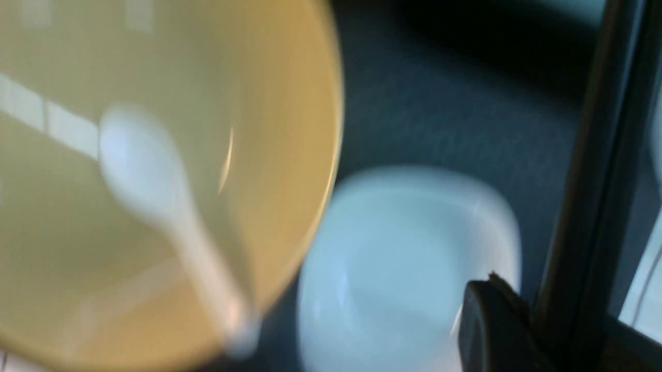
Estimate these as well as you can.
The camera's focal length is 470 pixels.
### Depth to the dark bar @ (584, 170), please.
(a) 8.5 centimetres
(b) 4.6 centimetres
(a)

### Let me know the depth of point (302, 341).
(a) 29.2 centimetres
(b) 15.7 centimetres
(a)

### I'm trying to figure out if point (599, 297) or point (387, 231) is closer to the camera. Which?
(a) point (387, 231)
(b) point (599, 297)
(b)

